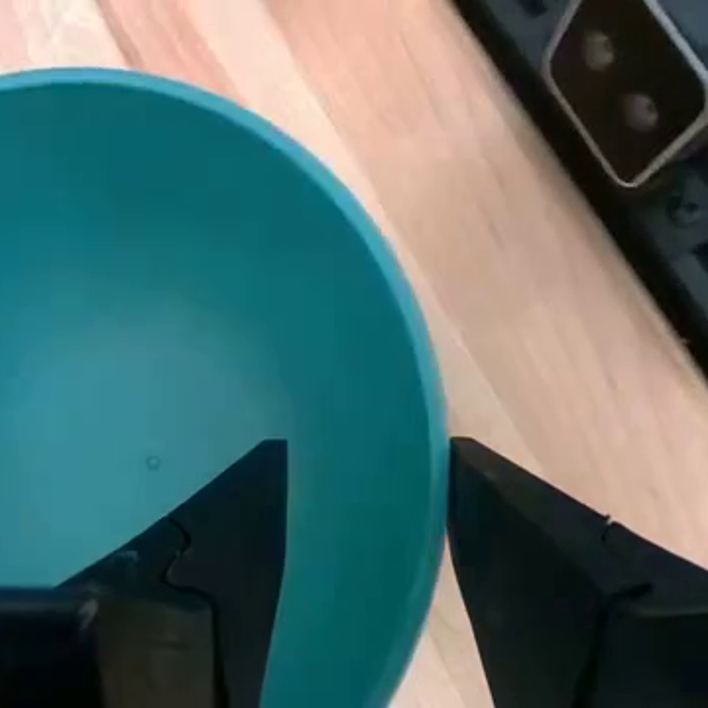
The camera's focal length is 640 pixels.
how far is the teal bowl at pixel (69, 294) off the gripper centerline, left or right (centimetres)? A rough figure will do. Left 7cm.
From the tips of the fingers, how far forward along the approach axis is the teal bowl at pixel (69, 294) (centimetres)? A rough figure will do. 6cm.
